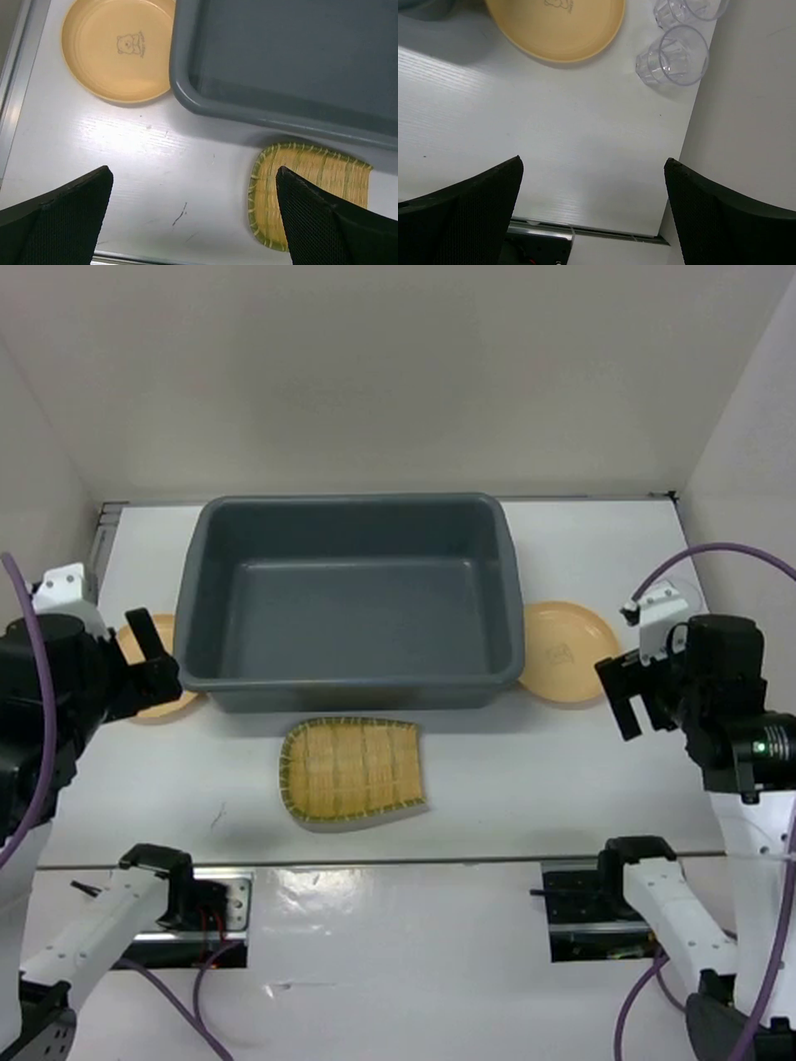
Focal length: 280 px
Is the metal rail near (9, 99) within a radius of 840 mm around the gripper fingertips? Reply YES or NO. YES.
